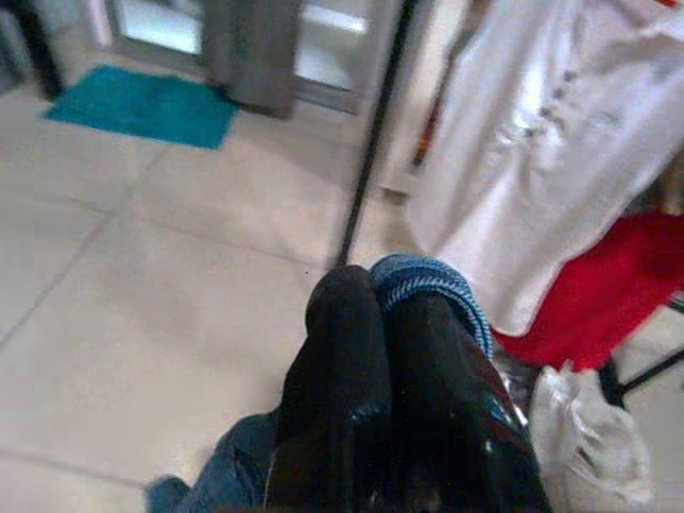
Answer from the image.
**Find the distance between the point at (412, 476) and the white shirt near (546, 139). Use mm. No need to be exact. Format: JSON**
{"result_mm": 585}

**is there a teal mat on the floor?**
yes, there's a teal mat lying on the floor.

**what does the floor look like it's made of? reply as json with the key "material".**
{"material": "tile"}

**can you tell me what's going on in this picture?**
a black gripper is holding something blue near a hanging white garment with red fabric below it, over a pale tiled floor with a mat near a doorway.

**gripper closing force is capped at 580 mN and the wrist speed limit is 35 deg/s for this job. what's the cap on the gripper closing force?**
580 mN

